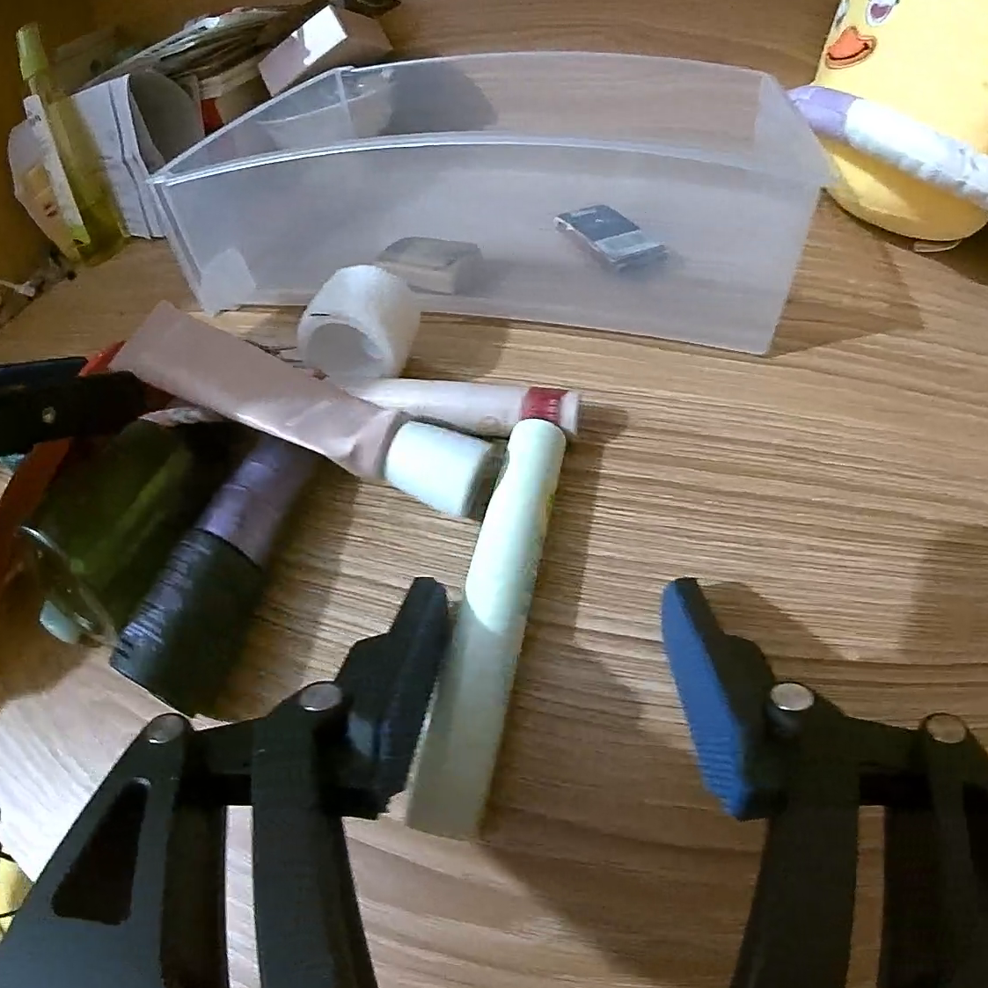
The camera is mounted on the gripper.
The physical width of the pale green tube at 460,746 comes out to 0.015 m.
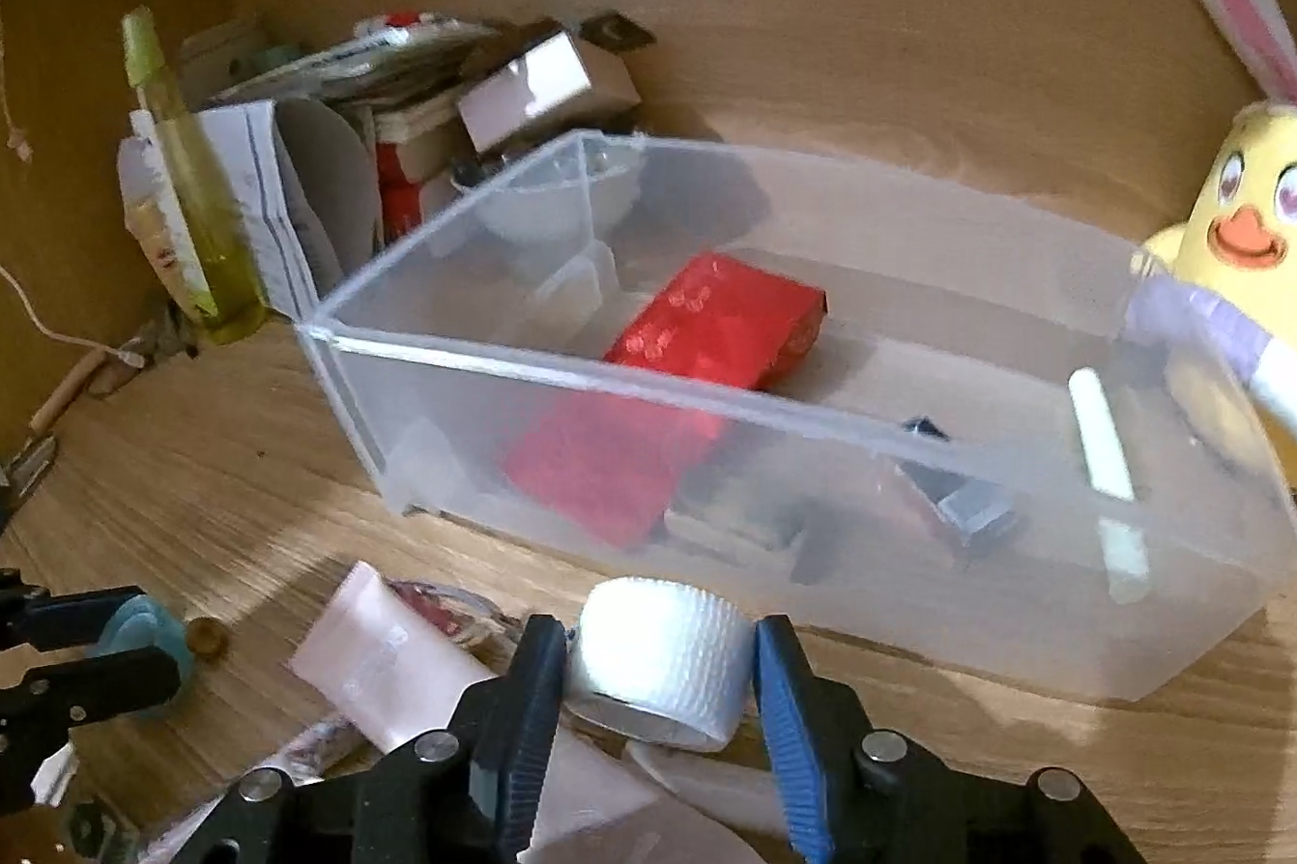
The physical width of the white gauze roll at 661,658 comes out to 0.035 m.
